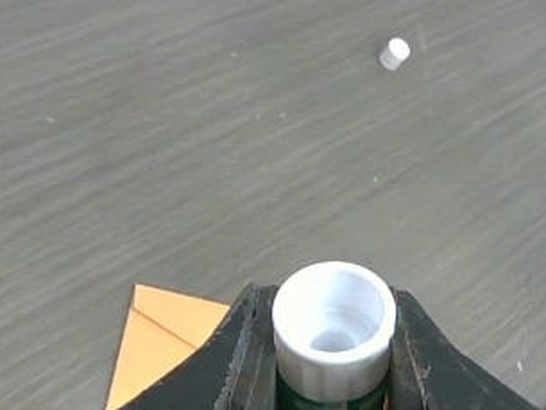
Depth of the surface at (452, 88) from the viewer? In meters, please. Depth: 0.644 m.
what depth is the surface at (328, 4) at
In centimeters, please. Somewhere near 63.1 cm.
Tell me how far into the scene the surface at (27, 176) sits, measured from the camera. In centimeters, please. It's roughly 48.5 cm from the lens.
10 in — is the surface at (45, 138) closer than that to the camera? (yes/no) no
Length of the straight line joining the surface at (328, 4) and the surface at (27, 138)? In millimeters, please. About 288 mm.
